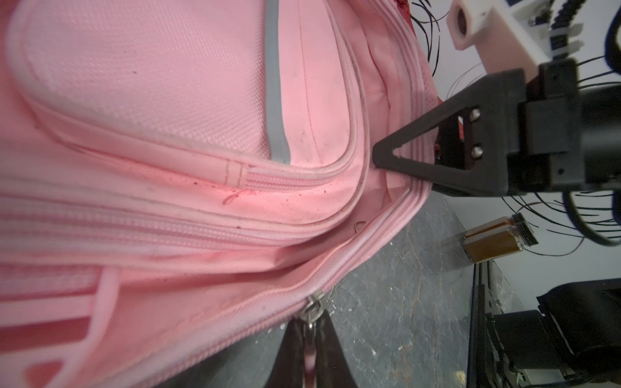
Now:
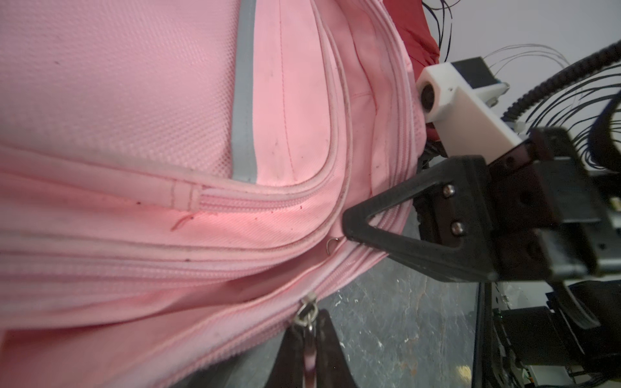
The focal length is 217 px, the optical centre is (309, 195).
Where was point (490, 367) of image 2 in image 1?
[484, 372]
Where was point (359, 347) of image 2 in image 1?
[353, 356]
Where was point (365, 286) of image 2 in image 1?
[358, 295]
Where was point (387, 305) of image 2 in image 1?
[381, 313]
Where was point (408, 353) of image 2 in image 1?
[402, 361]
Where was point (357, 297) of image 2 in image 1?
[351, 306]
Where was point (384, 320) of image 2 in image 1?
[378, 328]
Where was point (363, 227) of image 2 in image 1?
moved
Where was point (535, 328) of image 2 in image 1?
[527, 331]
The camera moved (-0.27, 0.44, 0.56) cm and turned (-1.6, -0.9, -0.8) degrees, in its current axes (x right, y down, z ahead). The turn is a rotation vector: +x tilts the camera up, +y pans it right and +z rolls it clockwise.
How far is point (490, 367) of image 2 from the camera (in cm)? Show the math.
Match in image 1: (484, 372)
Lens distortion: small, but non-square pixels can throw off triangulation
Depth ~ 24.6 cm
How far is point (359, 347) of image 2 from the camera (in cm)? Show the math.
Match in image 1: (353, 356)
Lens distortion: small, but non-square pixels can throw off triangulation
Depth ~ 15.7 cm
